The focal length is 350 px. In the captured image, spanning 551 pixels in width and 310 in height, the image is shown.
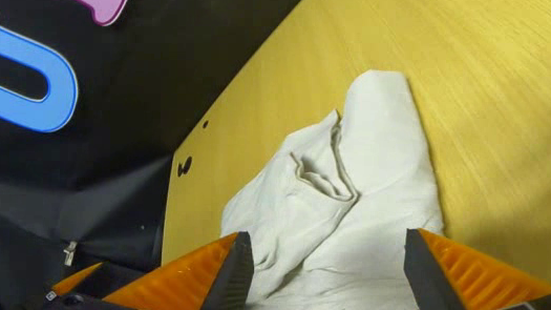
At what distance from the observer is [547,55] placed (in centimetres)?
19.6

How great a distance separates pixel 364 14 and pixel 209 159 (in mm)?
462

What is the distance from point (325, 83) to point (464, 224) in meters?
0.303

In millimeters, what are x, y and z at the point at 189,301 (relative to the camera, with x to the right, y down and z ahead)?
(-30, 57, 101)

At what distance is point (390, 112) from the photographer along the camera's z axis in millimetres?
290

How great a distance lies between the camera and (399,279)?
243 millimetres

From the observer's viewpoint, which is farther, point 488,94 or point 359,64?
point 359,64

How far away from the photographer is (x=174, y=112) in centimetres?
79.6

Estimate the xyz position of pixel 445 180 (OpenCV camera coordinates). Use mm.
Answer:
(139, 29, 254)

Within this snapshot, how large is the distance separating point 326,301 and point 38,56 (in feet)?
2.407

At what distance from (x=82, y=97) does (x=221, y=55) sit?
35.6cm

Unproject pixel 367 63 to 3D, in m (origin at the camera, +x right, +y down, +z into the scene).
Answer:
(0.116, -0.129, 0.397)

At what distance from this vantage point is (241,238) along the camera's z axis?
155 millimetres

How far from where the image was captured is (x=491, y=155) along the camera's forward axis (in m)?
0.223

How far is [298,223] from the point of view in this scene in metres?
0.281

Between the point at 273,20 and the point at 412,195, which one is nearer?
the point at 412,195

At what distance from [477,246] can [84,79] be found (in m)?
0.768

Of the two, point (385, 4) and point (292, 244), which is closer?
point (292, 244)

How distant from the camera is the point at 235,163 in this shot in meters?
0.607

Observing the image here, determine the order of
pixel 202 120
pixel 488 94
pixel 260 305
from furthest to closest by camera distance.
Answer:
pixel 202 120, pixel 260 305, pixel 488 94

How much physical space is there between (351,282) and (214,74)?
0.601 m

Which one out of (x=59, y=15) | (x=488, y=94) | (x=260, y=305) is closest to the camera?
(x=488, y=94)

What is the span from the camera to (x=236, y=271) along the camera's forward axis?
128mm
